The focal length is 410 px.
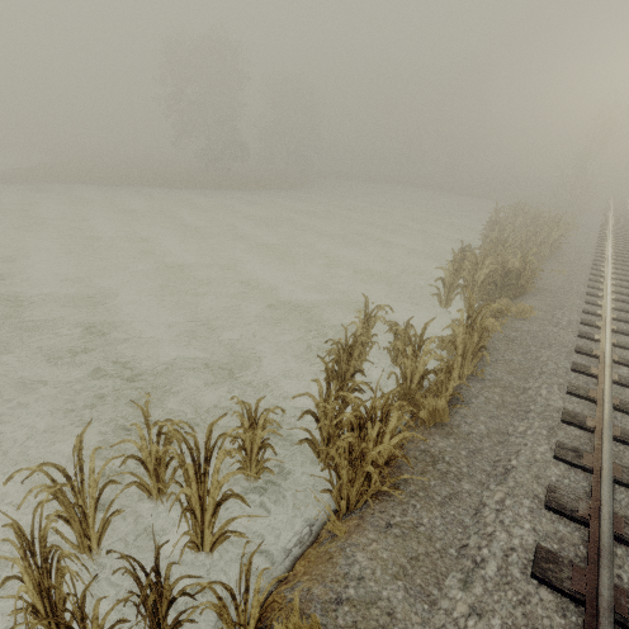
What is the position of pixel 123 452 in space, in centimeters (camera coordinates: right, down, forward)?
(-280, 202, 558)

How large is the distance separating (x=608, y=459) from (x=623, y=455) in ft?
2.38

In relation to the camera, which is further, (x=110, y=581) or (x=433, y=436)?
(x=433, y=436)

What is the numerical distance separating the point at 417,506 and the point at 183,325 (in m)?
7.27

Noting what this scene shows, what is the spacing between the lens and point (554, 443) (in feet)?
18.0

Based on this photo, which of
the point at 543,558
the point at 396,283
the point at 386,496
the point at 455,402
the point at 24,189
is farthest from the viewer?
the point at 24,189

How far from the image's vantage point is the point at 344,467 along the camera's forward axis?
4.29m

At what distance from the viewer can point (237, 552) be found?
4.37 meters

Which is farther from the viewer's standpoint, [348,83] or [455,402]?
[348,83]

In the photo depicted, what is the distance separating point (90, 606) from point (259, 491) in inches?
88.2

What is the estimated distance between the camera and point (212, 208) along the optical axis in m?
26.7

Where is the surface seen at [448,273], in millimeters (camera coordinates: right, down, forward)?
(3756, -1118, 12042)

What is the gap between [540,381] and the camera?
7214mm

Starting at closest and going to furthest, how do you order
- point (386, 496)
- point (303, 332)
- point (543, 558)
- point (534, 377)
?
point (543, 558) → point (386, 496) → point (534, 377) → point (303, 332)

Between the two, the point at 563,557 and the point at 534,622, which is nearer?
the point at 534,622

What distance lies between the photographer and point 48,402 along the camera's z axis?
252 inches

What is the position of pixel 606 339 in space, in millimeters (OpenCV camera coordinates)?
(5780, 538, 8585)

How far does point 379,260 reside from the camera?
59.0ft

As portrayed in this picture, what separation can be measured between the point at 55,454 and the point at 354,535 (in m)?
4.32
